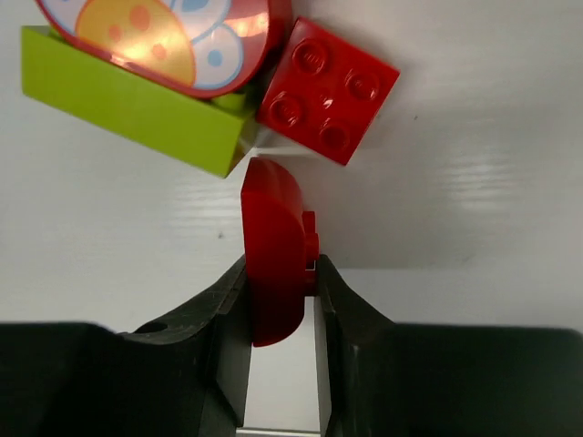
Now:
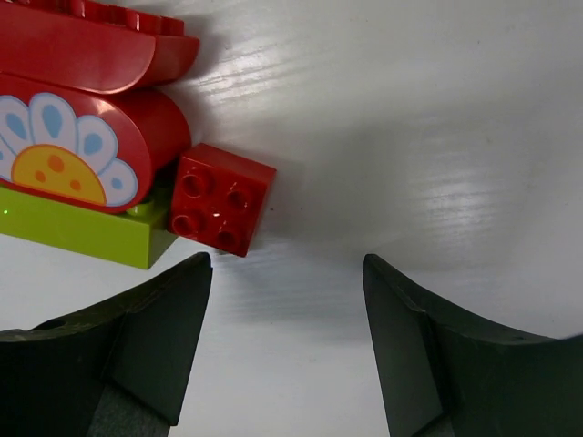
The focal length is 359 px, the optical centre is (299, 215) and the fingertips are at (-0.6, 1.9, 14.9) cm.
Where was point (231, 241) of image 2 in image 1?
[338, 142]
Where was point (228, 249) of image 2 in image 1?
[327, 153]
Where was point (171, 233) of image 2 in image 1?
[259, 124]
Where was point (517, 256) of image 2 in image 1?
out of view
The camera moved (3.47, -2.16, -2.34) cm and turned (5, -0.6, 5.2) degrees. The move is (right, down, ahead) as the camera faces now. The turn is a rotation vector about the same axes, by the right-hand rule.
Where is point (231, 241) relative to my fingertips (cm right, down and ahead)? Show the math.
In image 1: (338, 142)
Lens distortion: small
Corrected for the turn = (338, 142) rotated by (-5, 0.6, -5.2) degrees = (336, 171)
Shift in x = 336 - 231 = 105 px
Pixels from centre = 336 - 299 = 37 px
Depth = (focal length * move right - pixels from centre * move ahead) / shift = (359 * 3.47 - 37 * (-2.34)) / 105 = (1245.73 - (-86.58)) / 105 = 1332.31 / 105 = 12.7 cm
Right of the camera = (x - centre x) * depth / focal length = (231 - 299) * 12.7 / 359 = -2.4 cm
Down from the camera = (y - centre y) * depth / focal length = (241 - 215) * 12.7 / 359 = 0.9 cm
From the fingertips = (right, down, depth) - fingertips = (-2.4, 0.9, 12.7) - (-0.6, 1.9, 14.9) = (-1.8, -1.0, -2.2) cm
Between the fingers? no
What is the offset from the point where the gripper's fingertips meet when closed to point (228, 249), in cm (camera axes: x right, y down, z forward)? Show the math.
In image 1: (327, 153)
Lens distortion: small
Corrected for the turn = (327, 153) rotated by (-5, 0.6, -5.2) degrees = (326, 182)
Shift in x = 326 - 228 = 98 px
Pixels from centre = 326 - 299 = 27 px
Depth = (focal length * move right - pixels from centre * move ahead) / shift = (359 * 3.47 - 27 * (-2.34)) / 98 = (1245.73 - (-63.18)) / 98 = 1308.91 / 98 = 13.4 cm
Right of the camera = (x - centre x) * depth / focal length = (228 - 299) * 13.4 / 359 = -2.7 cm
Down from the camera = (y - centre y) * depth / focal length = (249 - 215) * 13.4 / 359 = 1.3 cm
From the fingertips = (right, down, depth) - fingertips = (-2.7, 1.3, 13.4) - (-0.6, 1.9, 14.9) = (-2.1, -0.6, -1.5) cm
Between the fingers? maybe
